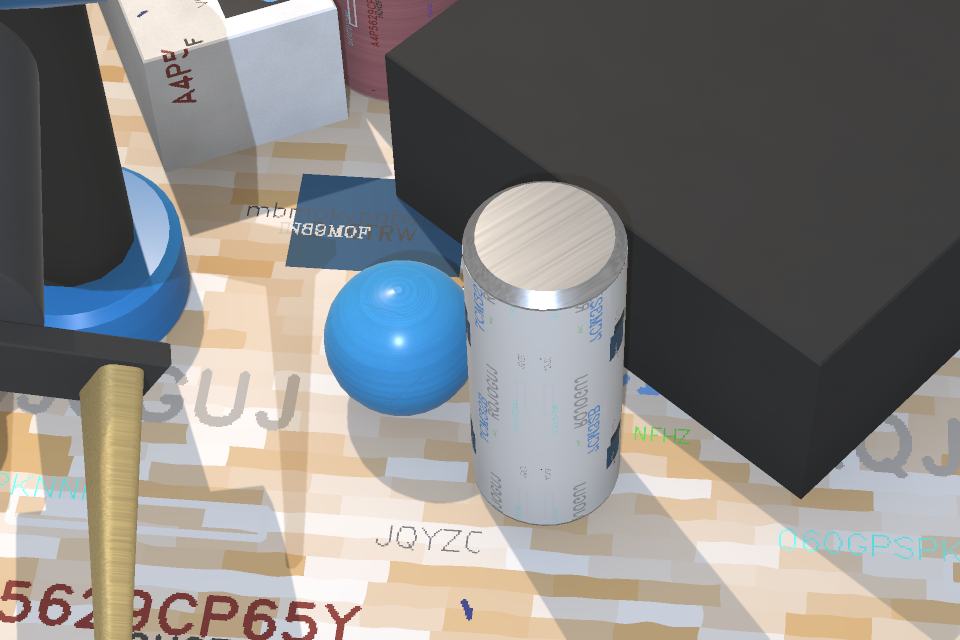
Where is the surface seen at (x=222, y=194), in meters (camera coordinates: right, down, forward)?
(-0.103, -0.050, 0.948)

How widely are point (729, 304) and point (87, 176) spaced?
22.9cm

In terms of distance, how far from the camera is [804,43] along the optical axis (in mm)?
877

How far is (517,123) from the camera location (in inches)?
33.74

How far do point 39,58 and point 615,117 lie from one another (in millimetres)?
208

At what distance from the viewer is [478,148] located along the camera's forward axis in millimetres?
871

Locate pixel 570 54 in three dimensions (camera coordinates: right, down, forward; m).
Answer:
(0.033, -0.098, 0.877)

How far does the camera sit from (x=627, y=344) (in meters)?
0.878

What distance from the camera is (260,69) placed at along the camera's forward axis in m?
0.930

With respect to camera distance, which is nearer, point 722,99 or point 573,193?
point 573,193

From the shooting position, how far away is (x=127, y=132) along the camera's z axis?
970 millimetres

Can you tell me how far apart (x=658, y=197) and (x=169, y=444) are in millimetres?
202

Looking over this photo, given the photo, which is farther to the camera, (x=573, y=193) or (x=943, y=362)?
(x=943, y=362)

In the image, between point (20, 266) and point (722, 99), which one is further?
point (722, 99)

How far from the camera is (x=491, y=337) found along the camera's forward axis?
0.768 m

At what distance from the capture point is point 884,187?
83.4 cm

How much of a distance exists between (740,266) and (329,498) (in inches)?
6.76
